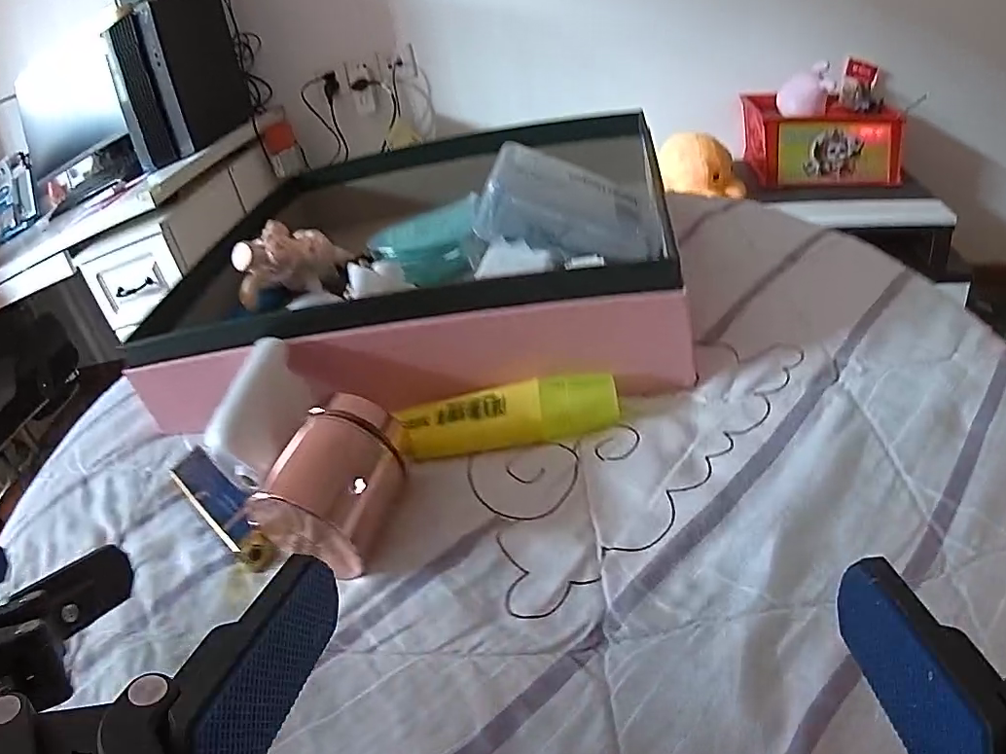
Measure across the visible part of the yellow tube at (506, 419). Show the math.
True span ≈ 2.5 cm
Edges: (502, 385), (511, 449)
Span in pixels = √((511 − 502)² + (449 − 385)²) = 65 px
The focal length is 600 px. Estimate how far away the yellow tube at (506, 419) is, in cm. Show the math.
Distance = focal length × true span / span in pixels = 600 × 2.5 / 65 = 23.1 cm
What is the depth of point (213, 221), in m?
1.02
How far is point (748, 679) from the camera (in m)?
0.14
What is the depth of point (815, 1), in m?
1.06
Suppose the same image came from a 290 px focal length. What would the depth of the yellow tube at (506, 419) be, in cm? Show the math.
Distance = focal length × true span / span in pixels = 290 × 2.5 / 65 = 11.2 cm
